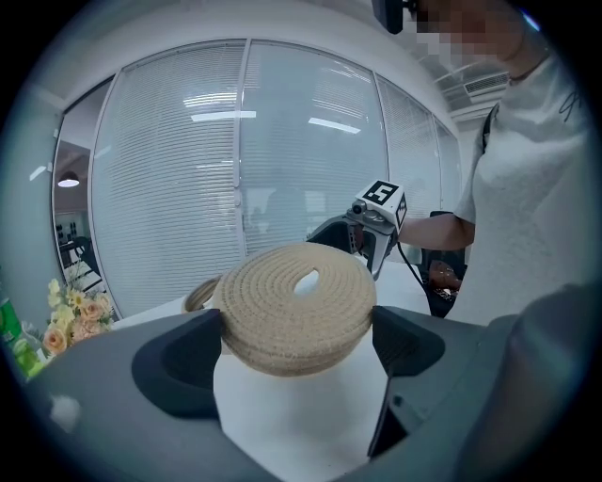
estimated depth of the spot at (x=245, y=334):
3.2 in
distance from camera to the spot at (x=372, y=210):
9.6 in
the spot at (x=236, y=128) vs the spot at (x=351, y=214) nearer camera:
the spot at (x=351, y=214)
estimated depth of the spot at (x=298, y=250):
5.4 in
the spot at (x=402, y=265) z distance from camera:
21.3 in
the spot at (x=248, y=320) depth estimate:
3.6 in
